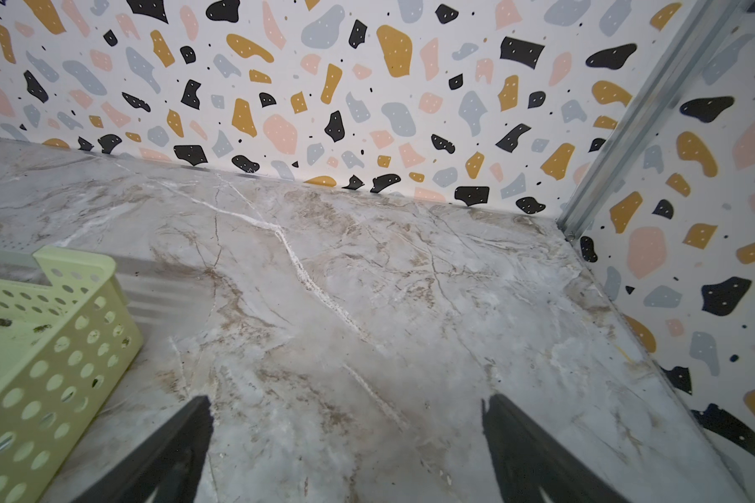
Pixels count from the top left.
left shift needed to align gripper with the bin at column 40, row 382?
yes

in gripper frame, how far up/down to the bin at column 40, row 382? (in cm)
Shift 4.6 cm down.

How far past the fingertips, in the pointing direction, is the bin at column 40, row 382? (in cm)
About 5.0 cm along the axis.

